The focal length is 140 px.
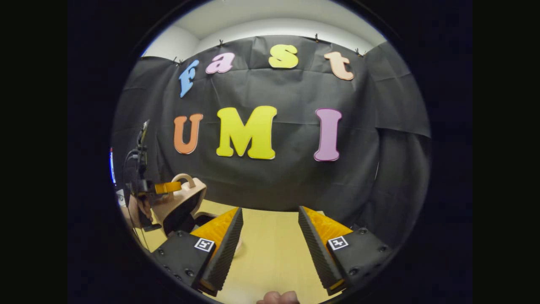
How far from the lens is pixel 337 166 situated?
2.500ft

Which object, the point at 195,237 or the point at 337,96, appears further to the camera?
the point at 337,96

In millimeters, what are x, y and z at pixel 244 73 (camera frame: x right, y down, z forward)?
(-152, -692, 729)

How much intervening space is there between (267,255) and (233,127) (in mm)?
805

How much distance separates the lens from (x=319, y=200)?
82.2 cm

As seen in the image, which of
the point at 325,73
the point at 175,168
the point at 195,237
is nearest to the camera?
the point at 195,237

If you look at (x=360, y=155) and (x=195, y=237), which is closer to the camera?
(x=195, y=237)

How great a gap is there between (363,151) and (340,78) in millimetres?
562

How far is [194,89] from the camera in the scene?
81.7cm

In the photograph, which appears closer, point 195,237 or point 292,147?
point 195,237

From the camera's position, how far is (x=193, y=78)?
0.790 m

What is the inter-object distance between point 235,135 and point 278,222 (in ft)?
2.111

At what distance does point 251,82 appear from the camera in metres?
0.734

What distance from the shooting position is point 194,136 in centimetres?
87.7

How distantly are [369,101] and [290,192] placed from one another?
90.9cm

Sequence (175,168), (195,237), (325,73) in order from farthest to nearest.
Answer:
1. (175,168)
2. (325,73)
3. (195,237)

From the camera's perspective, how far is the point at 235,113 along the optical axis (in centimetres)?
79.2

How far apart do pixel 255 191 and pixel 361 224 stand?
0.928m

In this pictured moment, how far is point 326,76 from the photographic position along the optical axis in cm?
65.1

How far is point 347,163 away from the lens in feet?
2.470

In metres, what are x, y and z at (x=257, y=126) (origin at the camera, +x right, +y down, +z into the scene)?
(-0.053, -0.253, 0.772)

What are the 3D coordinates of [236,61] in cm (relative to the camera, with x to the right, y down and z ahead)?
(-22.0, -85.1, 71.6)

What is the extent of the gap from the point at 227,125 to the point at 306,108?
0.491m
